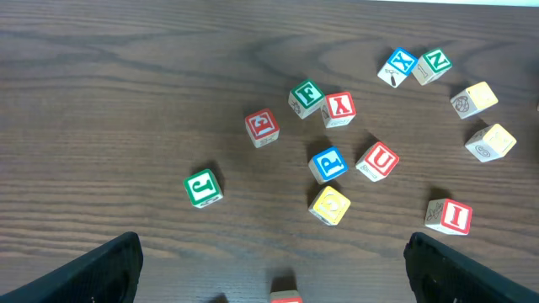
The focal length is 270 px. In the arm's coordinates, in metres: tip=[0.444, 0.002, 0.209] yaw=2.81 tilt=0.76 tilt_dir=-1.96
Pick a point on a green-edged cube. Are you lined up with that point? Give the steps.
Green-edged cube: at (203, 188)
Spot straight below the gripper: (259, 240)
Error right in the image ≈ -0.058 m
Error up in the image ≈ 0.050 m
Image right, in the arm's axes = (cos(yaw), sin(yaw)) = (cos(2.81), sin(2.81)) = (-0.946, 0.326)
Image up, in the arm's axes = (-sin(yaw), cos(yaw)) = (-0.326, -0.946)
Move = error right × image right + error up × image up = -0.058 × (-0.946, 0.326) + 0.050 × (-0.326, -0.946) = (0.039, -0.066) m
Target = tip + move = (0.444, 0.002) + (0.039, -0.066) = (0.483, -0.064) m
Distance to move = √(0.039² + (-0.066)²) = 0.077 m
Lined up (within 0.02 m)? 0.077 ≥ 0.02, so no
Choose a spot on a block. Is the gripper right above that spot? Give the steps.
Block: at (448, 218)
Spot straight below the gripper: (259, 240)
Error right in the image ≈ 0.198 m
Error up in the image ≈ 0.025 m
Image right, in the arm's axes = (cos(yaw), sin(yaw)) = (cos(2.81), sin(2.81)) = (-0.946, 0.326)
Image up, in the arm's axes = (-sin(yaw), cos(yaw)) = (-0.326, -0.946)
Move = error right × image right + error up × image up = 0.198 × (-0.946, 0.326) + 0.025 × (-0.326, -0.946) = (-0.195, 0.041) m
Target = tip + move = (0.444, 0.002) + (-0.195, 0.041) = (0.249, 0.043) m
Distance to move = √((-0.195)² + 0.041²) = 0.199 m
Lined up (within 0.02 m)? 0.199 ≥ 0.02, so no
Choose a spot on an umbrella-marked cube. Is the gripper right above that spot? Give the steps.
Umbrella-marked cube: at (306, 98)
Spot straight below the gripper: (259, 240)
Error right in the image ≈ 0.050 m
Error up in the image ≈ 0.157 m
Image right, in the arm's axes = (cos(yaw), sin(yaw)) = (cos(2.81), sin(2.81)) = (-0.946, 0.326)
Image up, in the arm's axes = (-sin(yaw), cos(yaw)) = (-0.326, -0.946)
Move = error right × image right + error up × image up = 0.050 × (-0.946, 0.326) + 0.157 × (-0.326, -0.946) = (-0.098, -0.132) m
Target = tip + move = (0.444, 0.002) + (-0.098, -0.132) = (0.346, -0.130) m
Distance to move = √((-0.098)² + (-0.132)²) = 0.164 m
Lined up (within 0.02 m)? 0.164 ≥ 0.02, so no
